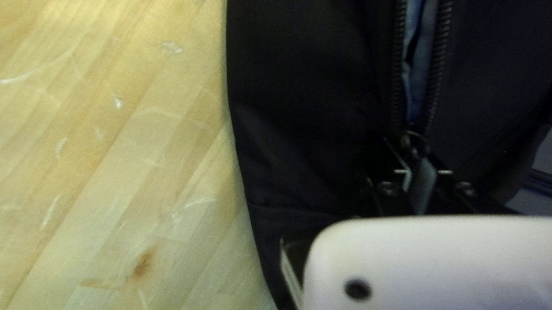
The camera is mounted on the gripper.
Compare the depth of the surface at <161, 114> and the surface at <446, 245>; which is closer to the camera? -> The surface at <446, 245>.
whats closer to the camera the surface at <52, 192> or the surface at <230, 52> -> The surface at <52, 192>.
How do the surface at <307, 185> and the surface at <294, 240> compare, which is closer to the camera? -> The surface at <294, 240>.
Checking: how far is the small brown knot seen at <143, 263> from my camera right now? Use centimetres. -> 21 centimeters.
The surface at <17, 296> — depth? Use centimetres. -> 17 centimeters.
